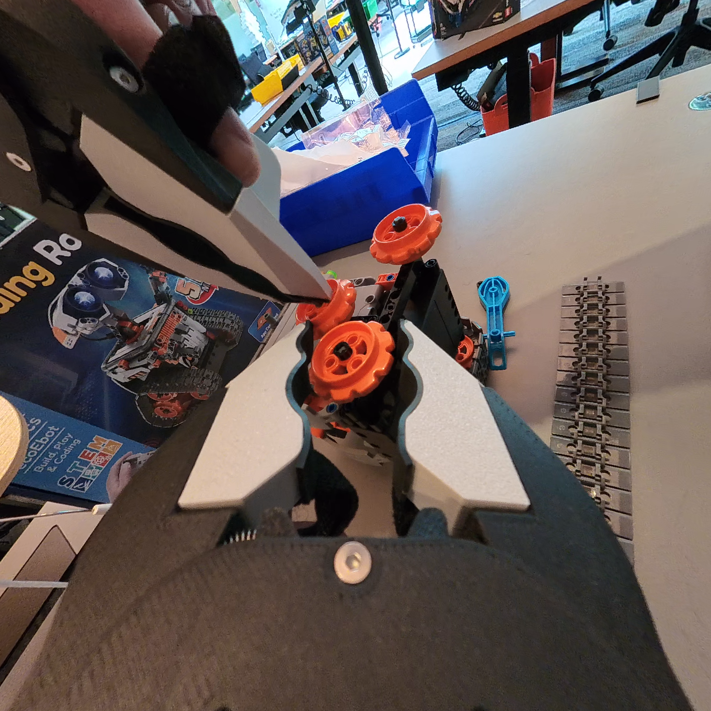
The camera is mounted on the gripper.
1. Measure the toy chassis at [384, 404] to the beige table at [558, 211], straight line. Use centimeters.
30.1
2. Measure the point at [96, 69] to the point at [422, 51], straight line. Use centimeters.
496.9
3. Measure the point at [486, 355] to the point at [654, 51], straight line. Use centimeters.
239.2
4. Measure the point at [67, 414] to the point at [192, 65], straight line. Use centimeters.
29.4
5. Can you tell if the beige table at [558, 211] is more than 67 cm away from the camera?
No.
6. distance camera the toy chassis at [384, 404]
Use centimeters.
13.9
